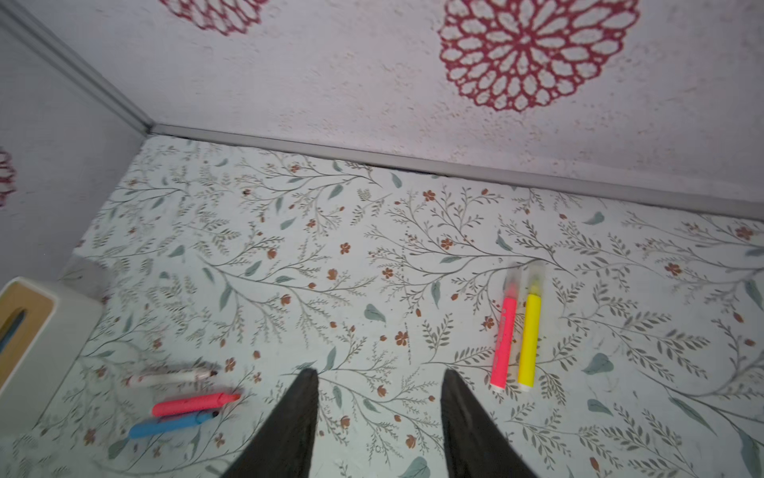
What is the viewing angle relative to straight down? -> 24°
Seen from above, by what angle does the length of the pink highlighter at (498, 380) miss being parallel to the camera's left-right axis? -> 72°
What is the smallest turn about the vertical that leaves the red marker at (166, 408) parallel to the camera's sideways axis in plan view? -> 9°
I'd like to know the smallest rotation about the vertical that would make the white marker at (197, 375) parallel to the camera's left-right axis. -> 6°
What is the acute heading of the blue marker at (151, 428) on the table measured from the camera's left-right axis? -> 11°
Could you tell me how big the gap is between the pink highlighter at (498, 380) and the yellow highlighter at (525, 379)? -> 0.9 cm
